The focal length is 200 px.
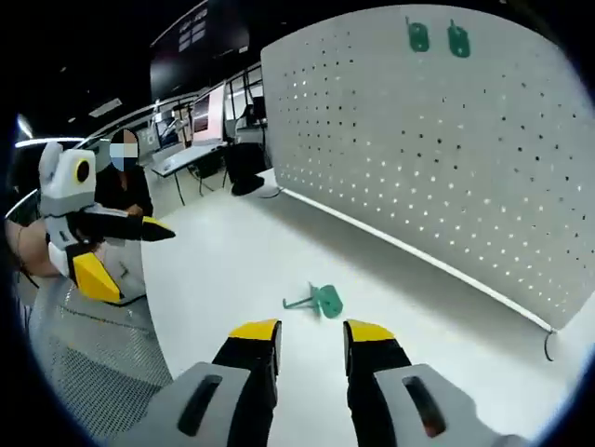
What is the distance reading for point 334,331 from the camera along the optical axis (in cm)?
19.7

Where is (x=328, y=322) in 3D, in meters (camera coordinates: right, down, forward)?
(0.022, 0.106, 0.206)

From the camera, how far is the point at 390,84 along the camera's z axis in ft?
0.61

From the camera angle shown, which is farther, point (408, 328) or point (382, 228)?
point (382, 228)

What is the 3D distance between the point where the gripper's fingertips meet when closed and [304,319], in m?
0.10

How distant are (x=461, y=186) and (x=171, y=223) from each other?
0.58 meters

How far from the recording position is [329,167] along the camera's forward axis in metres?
0.34

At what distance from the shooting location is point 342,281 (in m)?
0.26

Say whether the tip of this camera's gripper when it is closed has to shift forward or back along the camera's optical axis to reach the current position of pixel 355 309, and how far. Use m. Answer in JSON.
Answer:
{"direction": "forward", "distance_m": 0.090}

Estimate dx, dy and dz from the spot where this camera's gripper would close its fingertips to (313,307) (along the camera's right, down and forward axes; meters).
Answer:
(-0.006, 0.040, 0.098)

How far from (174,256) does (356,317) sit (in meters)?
0.34

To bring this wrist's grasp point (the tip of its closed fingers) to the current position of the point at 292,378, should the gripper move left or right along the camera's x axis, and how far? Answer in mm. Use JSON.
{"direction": "left", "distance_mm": 28}

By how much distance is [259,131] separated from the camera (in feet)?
7.71

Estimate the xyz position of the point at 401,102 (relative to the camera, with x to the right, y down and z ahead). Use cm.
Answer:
(11.5, -15.9, 19.0)

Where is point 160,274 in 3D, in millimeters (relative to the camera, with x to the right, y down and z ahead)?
(-269, 81, 273)

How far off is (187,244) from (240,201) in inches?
7.06

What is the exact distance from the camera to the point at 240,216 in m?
0.41

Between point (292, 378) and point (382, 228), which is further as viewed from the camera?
point (382, 228)

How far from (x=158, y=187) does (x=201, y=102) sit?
328.8cm

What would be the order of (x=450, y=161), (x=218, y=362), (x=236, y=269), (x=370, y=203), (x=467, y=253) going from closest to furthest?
(x=218, y=362), (x=450, y=161), (x=467, y=253), (x=236, y=269), (x=370, y=203)

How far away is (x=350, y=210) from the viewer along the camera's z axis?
1.150ft

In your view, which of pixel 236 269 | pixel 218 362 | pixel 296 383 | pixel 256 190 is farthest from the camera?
pixel 256 190

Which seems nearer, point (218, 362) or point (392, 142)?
point (218, 362)

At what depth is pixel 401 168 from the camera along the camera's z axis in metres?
0.24

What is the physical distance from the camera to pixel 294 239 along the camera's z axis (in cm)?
33.6

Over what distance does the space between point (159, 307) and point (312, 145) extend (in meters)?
0.38

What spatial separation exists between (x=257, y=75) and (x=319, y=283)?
5.71 m
